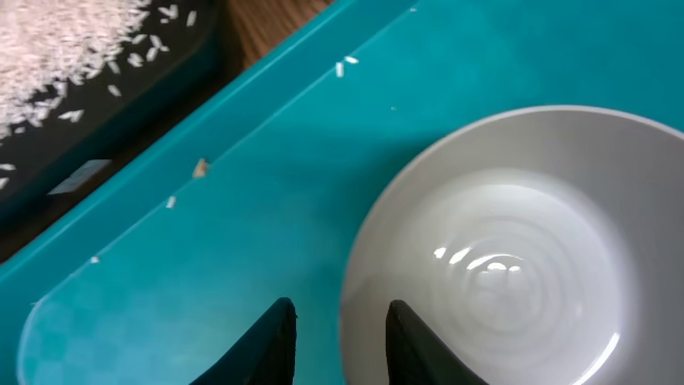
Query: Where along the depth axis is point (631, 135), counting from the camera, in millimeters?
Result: 101 mm
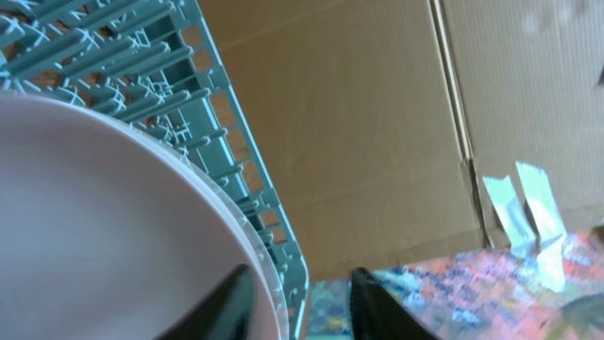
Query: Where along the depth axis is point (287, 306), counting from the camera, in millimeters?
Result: 452 mm
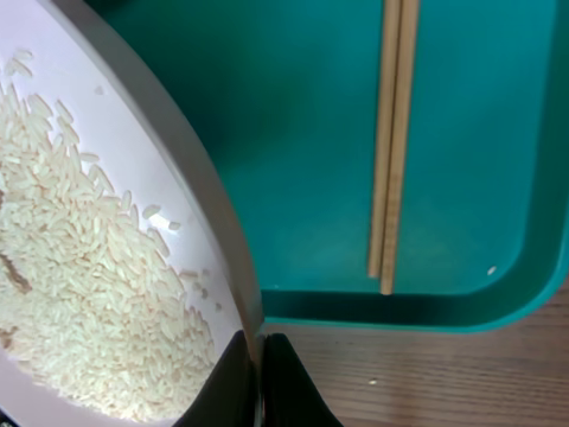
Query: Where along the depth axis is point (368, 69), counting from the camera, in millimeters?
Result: 180 mm
